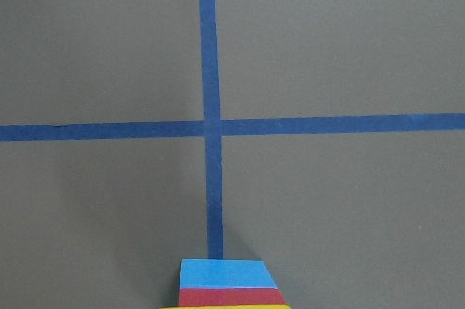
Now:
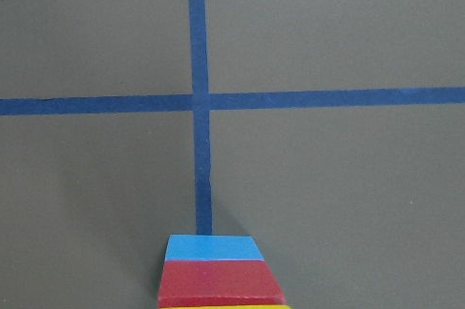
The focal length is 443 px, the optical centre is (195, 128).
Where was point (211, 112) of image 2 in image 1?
[223, 138]
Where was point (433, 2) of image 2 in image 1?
[439, 30]
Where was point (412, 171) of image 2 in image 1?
[421, 196]
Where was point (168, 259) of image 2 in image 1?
[181, 283]
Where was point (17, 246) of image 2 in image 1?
[31, 270]
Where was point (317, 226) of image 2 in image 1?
[327, 250]
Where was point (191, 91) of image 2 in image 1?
[203, 117]
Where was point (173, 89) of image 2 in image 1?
[185, 115]
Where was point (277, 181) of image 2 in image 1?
[287, 206]
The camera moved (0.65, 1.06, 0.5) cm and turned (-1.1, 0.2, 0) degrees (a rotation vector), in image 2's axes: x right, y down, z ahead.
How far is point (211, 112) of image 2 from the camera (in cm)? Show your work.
Same point in image 1: (223, 138)
Lens distortion: small
Corrected for the turn = (223, 138) rotated by (1.1, -0.2, 0) degrees = (221, 129)
Parallax in y = 129 - 112 = 17 px
Pixels from centre = 129 - 128 = 1 px
Depth = (focal length · move down - pixels from centre · move ahead) / parallax = (443 · 1.06 - 1 · 0.5) / 17 = (469.58 - 0.5) / 17 = 469.08 / 17 = 27.6 cm
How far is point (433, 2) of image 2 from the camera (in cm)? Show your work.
Same point in image 1: (439, 30)
Lens distortion: small
Corrected for the turn = (439, 30) rotated by (1.1, -0.2, 0) degrees = (438, 21)
Parallax in y = 21 - 2 = 19 px
Pixels from centre = 21 - 128 = -107 px
Depth = (focal length · move down - pixels from centre · move ahead) / parallax = (443 · 1.06 - (-107) · 0.5) / 19 = (469.58 - (-53.5)) / 19 = 523.08 / 19 = 27.5 cm
